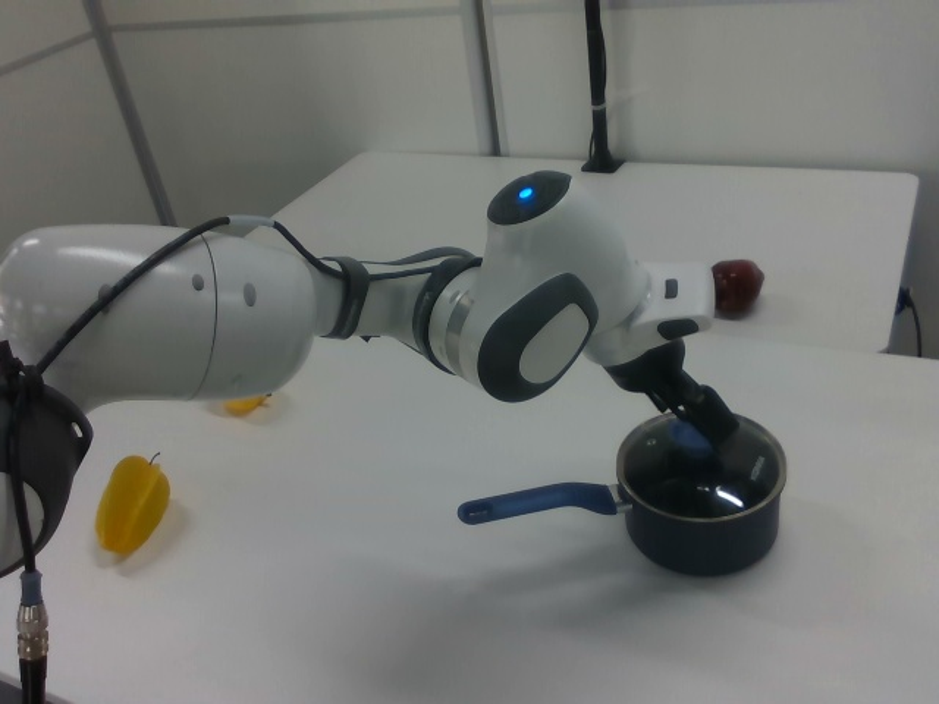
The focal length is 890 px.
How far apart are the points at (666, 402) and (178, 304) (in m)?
0.479
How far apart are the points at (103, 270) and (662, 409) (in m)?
0.603
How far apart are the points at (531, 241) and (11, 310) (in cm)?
35.4
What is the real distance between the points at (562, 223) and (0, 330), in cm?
38.4
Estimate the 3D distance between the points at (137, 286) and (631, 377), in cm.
44.5
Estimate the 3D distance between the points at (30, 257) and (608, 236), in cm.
41.0
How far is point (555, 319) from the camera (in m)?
0.673
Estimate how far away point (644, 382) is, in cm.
79.7
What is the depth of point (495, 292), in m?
0.678
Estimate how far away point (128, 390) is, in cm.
53.0
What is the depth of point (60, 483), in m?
0.477
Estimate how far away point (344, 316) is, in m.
0.712
